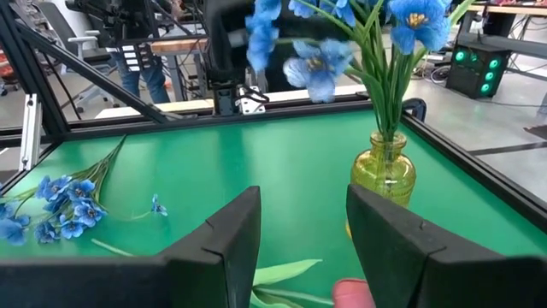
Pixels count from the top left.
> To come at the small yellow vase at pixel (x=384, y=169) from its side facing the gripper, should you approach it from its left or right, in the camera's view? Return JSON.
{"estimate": "left"}
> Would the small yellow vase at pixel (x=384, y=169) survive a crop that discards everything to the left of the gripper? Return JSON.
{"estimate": "yes"}
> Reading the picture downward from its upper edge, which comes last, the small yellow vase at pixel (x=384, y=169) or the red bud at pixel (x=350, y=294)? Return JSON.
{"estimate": "the red bud"}
